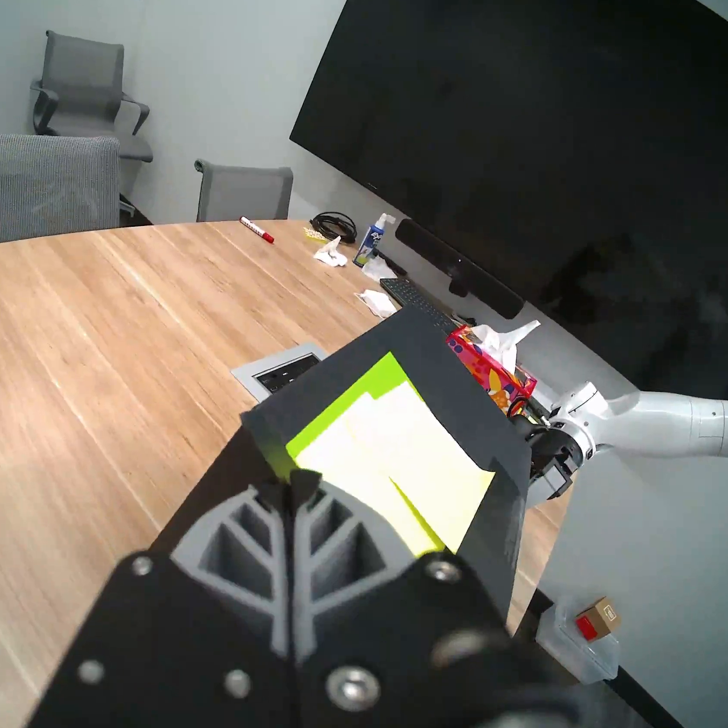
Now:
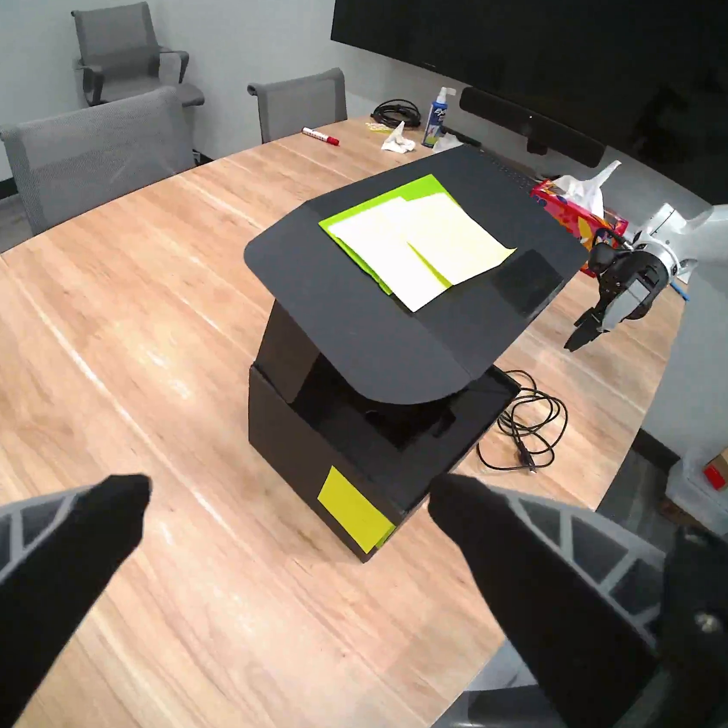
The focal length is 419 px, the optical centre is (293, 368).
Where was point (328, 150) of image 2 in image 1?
[261, 245]
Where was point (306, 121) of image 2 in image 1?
[246, 211]
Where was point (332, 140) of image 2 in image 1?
[267, 236]
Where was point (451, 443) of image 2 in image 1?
hidden
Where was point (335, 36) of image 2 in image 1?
[293, 137]
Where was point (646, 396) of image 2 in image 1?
[538, 567]
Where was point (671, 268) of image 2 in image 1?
[586, 452]
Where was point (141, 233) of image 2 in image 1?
[31, 287]
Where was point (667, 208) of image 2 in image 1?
[590, 387]
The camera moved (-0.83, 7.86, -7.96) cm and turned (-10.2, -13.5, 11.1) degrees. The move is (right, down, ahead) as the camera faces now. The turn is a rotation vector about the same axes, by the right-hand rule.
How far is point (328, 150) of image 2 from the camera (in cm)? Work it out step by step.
In image 1: (261, 245)
Lens distortion: small
Corrected for the turn = (261, 245) rotated by (10.2, 13.5, -11.1) degrees = (329, 158)
Shift in y = 158 - 150 = 8 px, too small to triangulate
Depth by eye ≈ 120.5 cm
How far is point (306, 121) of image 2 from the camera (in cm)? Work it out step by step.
In image 1: (246, 211)
Lens distortion: too large to triangulate
Depth by eye ≈ 133.0 cm
